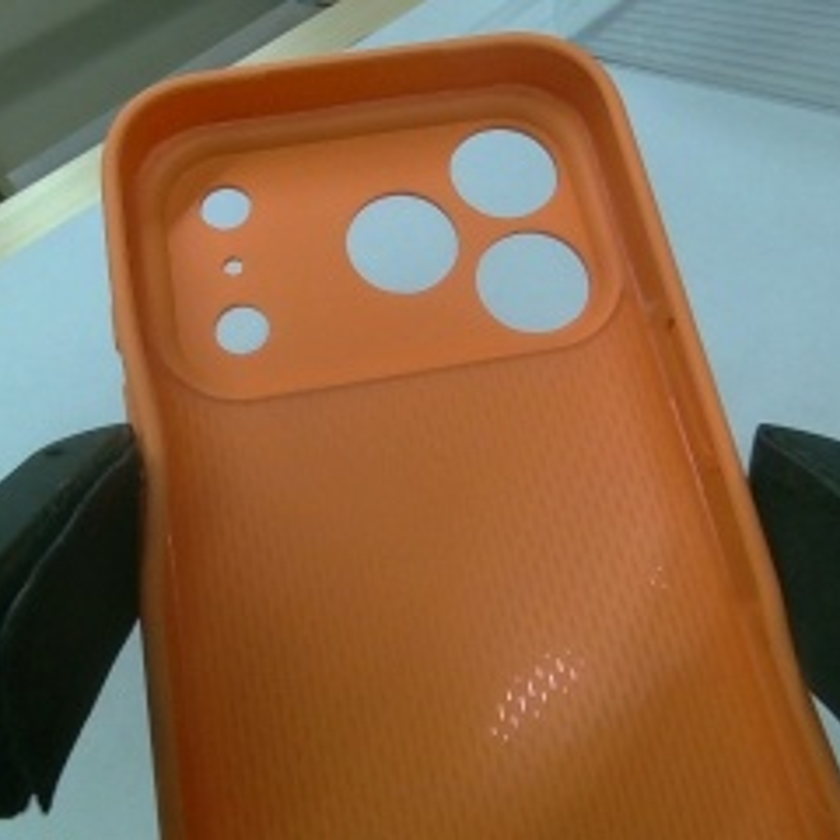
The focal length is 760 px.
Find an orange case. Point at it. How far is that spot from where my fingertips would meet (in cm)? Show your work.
Where the fingertips would meet: pixel (438, 464), depth ≈ 11.2 cm
Orange case: pixel (467, 642), depth ≈ 8.5 cm
Ahead = object depth - fingertip depth = 8.5 - 11.2 = -2.7 cm
Right of the fingertips ≈ 0.1 cm
Down from the fingertips ≈ 1.8 cm
Distance = √(ahead² + right² + down²) = √((-2.7)² + 0.1² + 1.8²) = 3.2 cm
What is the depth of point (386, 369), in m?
0.095
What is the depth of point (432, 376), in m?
0.095
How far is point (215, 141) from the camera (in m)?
0.101
